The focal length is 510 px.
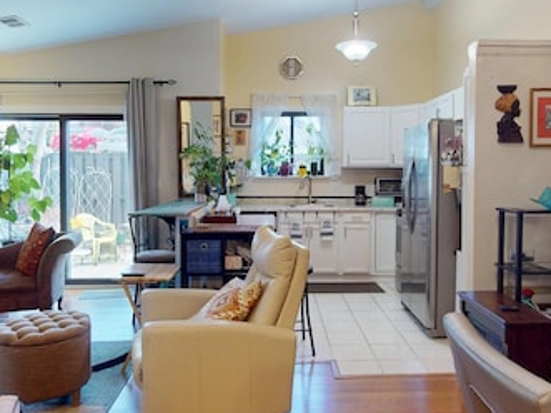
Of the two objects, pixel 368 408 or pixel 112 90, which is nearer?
pixel 368 408

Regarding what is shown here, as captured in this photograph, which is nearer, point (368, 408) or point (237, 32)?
point (368, 408)

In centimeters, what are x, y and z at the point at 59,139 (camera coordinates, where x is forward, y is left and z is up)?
(617, 258, 82)

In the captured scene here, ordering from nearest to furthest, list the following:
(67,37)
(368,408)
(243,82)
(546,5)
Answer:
1. (368,408)
2. (546,5)
3. (67,37)
4. (243,82)

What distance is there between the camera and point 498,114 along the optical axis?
3.21 metres

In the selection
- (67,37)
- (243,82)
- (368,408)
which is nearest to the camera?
(368,408)

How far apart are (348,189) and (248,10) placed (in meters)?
2.62

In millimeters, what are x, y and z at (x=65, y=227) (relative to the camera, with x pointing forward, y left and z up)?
(6214, 2497, -234)

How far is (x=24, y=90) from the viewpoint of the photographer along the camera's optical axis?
6036 millimetres

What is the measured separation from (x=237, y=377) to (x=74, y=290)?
405 centimetres

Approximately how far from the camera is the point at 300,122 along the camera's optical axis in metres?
6.77

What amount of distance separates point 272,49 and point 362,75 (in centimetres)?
126

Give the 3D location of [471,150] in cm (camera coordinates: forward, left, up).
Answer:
(333, -133, 38)

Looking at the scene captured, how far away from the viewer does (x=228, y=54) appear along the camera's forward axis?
264 inches

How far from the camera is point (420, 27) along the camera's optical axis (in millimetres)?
6631

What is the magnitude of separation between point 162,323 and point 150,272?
1.41 m

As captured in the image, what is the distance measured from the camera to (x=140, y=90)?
5.91 m

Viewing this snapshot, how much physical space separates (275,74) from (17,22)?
3.08 meters

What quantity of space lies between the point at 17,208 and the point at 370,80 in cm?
467

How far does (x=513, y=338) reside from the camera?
2.74 m

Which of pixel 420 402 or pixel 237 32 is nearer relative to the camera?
pixel 420 402

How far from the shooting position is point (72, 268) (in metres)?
6.33

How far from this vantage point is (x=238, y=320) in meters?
2.72
